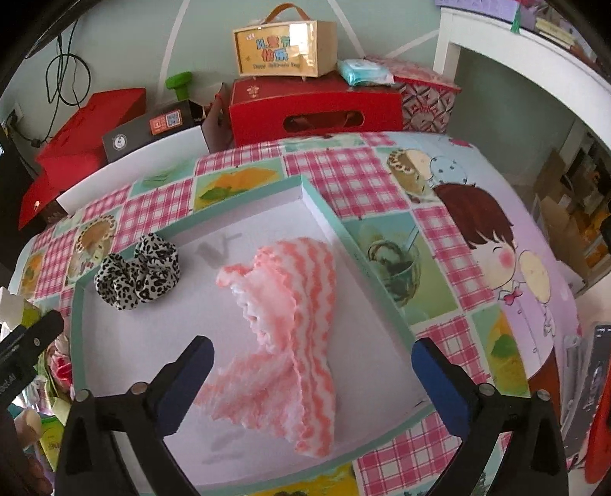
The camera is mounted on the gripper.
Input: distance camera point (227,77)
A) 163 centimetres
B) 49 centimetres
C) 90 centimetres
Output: B
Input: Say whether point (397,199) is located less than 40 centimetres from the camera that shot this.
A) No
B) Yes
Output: B
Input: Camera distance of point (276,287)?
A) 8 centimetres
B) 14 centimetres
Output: B
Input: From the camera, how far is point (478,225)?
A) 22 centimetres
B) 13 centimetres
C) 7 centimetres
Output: A
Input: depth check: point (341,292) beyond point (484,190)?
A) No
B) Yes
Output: A
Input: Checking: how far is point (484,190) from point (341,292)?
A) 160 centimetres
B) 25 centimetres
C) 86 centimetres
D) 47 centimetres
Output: B
